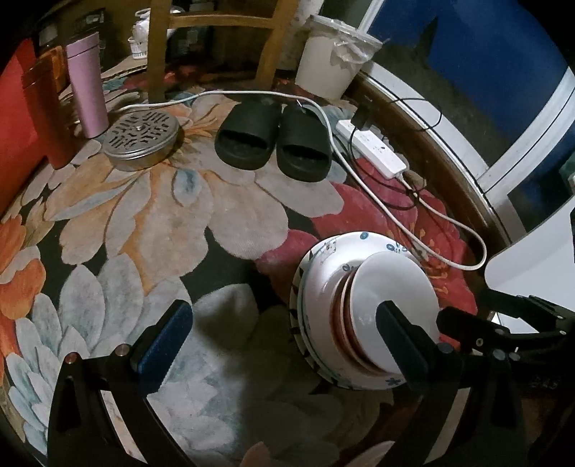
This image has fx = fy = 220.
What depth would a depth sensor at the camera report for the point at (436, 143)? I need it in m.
roughly 0.461 m

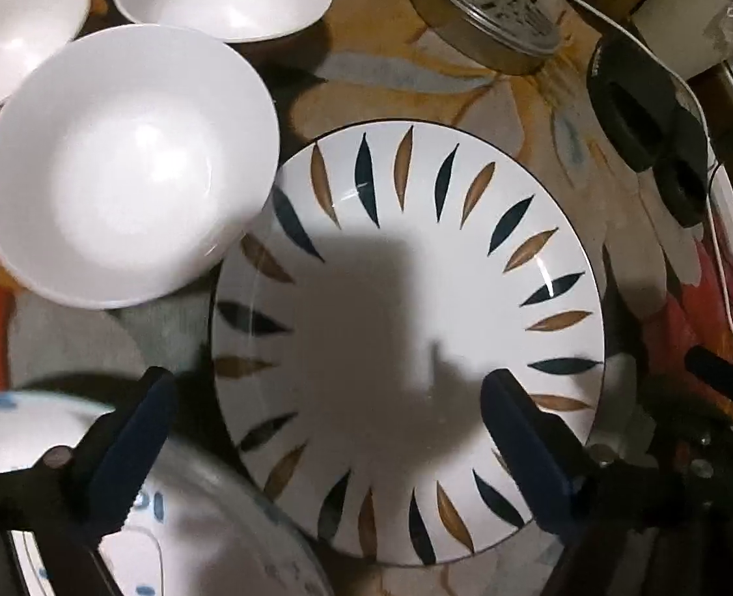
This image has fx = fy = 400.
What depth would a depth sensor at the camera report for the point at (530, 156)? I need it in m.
roughly 0.248 m

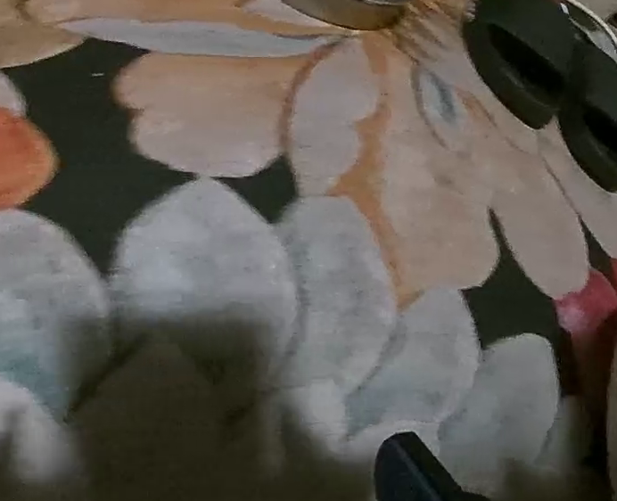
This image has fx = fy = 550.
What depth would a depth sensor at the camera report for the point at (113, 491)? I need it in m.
roughly 0.178 m

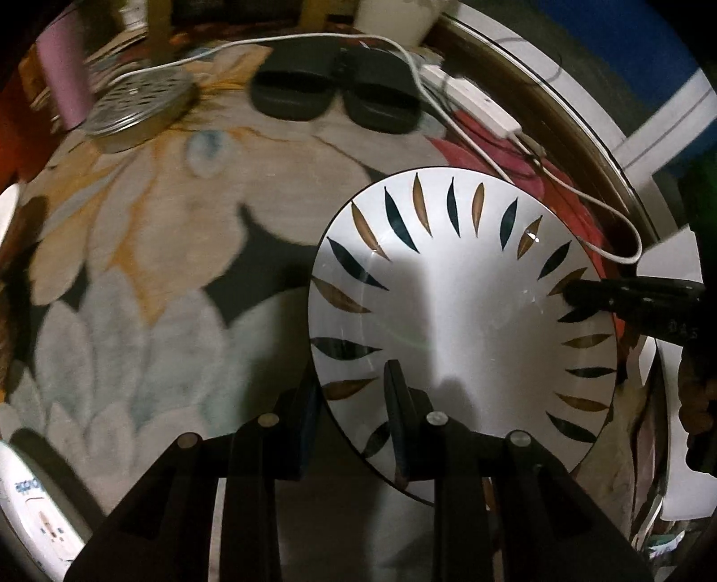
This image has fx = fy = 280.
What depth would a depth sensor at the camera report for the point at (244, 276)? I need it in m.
roughly 0.173 m

